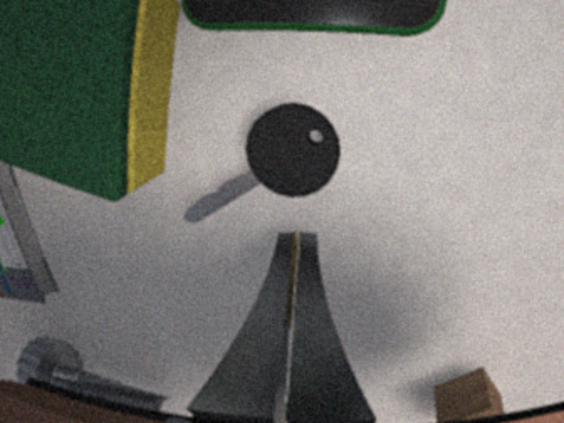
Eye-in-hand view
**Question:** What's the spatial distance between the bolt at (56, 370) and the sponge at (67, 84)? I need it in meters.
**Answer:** Close to 0.148m.

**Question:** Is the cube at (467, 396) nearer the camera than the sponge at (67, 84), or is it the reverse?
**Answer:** The nearer one is the sponge.

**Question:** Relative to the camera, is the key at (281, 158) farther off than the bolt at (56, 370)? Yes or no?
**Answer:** no

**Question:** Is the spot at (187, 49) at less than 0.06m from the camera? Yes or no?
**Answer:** no

